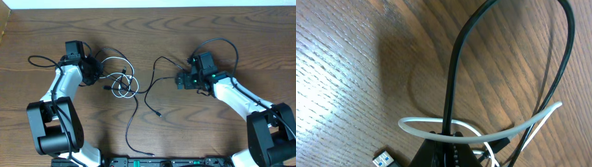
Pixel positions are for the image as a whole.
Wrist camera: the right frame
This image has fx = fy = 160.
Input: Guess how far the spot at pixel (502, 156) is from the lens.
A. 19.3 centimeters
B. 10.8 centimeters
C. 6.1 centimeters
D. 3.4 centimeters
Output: A
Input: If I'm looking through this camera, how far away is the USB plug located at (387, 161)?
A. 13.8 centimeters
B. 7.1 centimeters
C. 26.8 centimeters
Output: A
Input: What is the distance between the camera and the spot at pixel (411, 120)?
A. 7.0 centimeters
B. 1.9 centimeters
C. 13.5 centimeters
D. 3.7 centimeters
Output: C
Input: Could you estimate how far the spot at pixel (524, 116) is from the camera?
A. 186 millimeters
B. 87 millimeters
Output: A
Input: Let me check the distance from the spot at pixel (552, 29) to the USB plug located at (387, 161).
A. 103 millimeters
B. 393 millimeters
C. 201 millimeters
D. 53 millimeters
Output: C
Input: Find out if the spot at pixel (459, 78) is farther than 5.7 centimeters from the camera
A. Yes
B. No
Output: A
